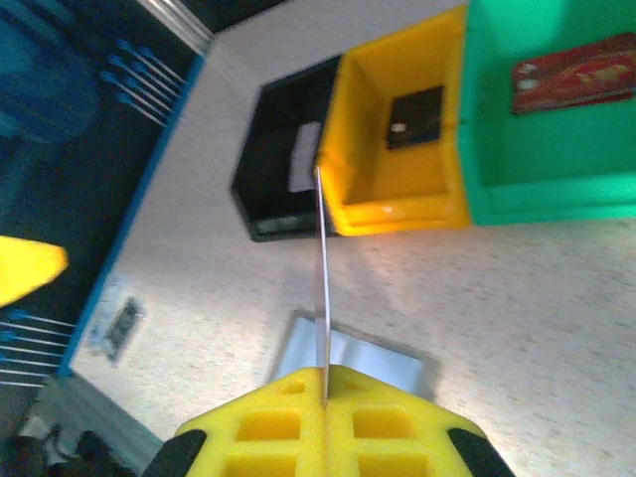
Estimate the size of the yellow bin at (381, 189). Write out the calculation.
Real size ≈ 18.0 cm
Edges: (391, 34), (394, 231)
Size in pixels = sqrt((394 - 391)^2 + (231 - 34)^2) = 197 px
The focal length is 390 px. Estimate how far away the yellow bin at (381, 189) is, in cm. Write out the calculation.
Depth = focal length * real size / size in pixels = 390 * 18.0 / 197 = 35.6 cm
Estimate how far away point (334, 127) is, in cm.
35.2
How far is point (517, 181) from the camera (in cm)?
30.9
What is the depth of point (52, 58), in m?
0.66
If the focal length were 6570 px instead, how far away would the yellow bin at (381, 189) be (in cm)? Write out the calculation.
Depth = focal length * real size / size in pixels = 6570 * 18.0 / 197 = 600.3 cm
